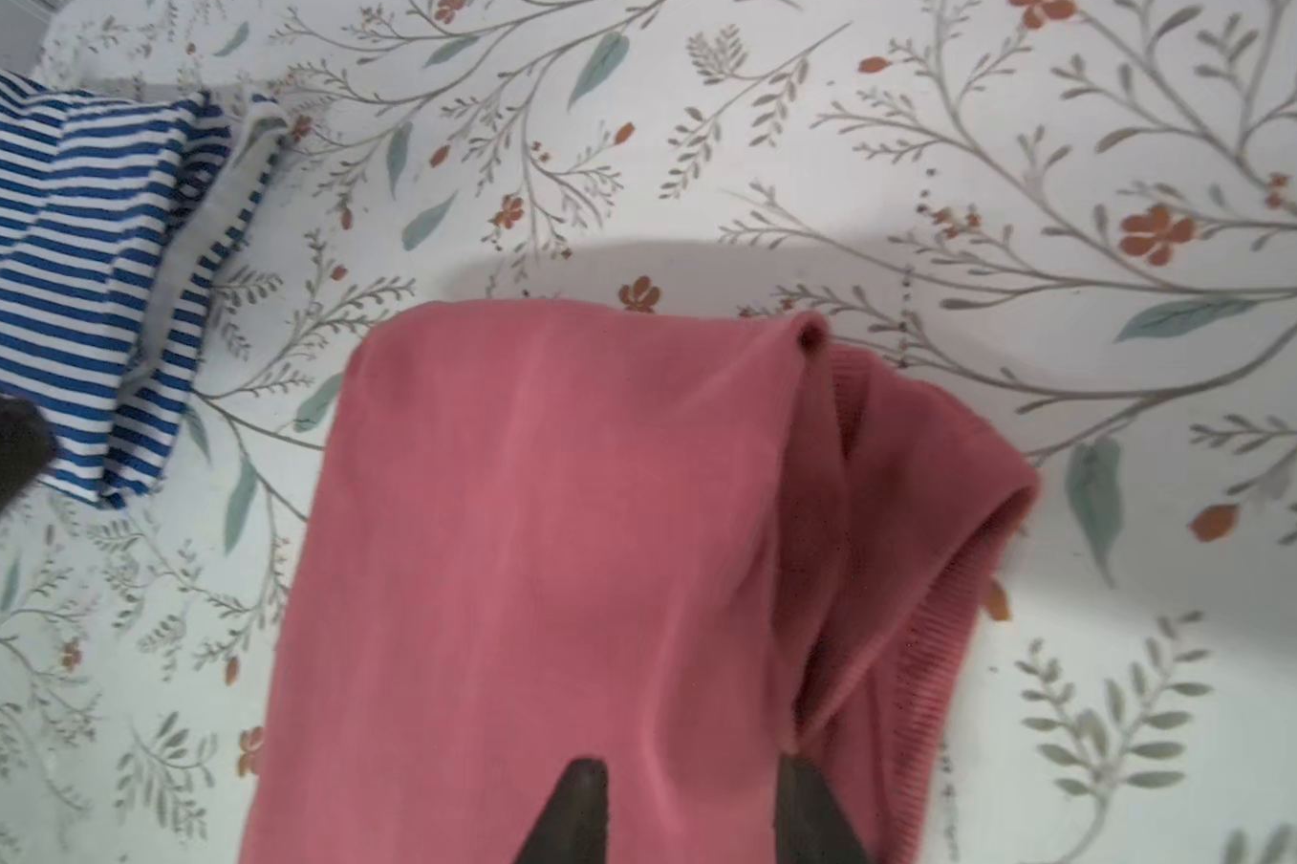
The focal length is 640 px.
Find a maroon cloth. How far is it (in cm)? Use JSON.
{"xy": [657, 537], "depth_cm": 14.2}
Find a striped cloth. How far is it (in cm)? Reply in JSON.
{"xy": [52, 247], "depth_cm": 30.8}
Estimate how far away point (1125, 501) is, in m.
0.16
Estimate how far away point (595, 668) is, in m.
0.14
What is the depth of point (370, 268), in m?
0.27
